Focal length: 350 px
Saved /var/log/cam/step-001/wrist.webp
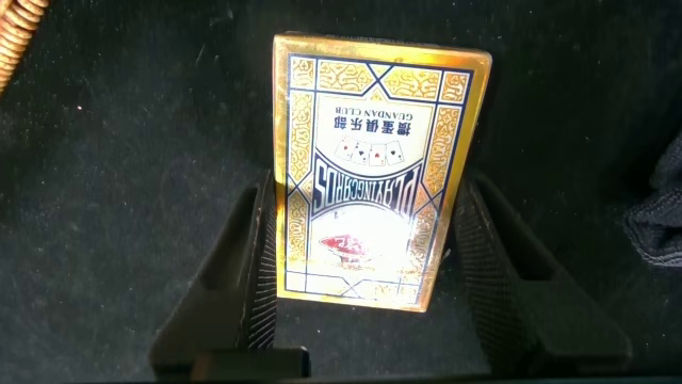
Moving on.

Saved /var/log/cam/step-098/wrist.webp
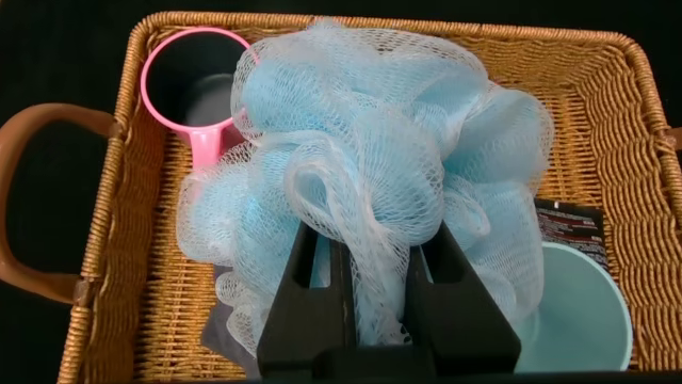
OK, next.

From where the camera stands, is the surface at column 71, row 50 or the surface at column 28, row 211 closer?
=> the surface at column 28, row 211
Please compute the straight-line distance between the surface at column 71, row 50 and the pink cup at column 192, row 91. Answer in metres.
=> 0.138m
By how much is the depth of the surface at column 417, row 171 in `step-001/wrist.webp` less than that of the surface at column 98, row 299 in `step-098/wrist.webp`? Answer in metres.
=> 0.099m
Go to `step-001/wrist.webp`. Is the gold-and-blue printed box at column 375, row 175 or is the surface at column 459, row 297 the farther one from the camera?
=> the surface at column 459, row 297
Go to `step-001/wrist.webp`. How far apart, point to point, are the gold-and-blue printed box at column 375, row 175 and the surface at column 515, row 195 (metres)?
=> 0.054m
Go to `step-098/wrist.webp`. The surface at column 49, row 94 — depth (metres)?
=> 0.315m
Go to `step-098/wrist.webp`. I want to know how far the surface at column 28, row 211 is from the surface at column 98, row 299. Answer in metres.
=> 0.140m
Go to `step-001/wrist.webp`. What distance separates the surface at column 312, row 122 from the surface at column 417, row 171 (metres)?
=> 0.037m
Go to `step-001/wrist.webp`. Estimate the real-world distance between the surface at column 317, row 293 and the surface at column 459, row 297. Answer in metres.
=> 0.061m
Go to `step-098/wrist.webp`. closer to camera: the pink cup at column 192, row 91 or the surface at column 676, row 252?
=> the surface at column 676, row 252
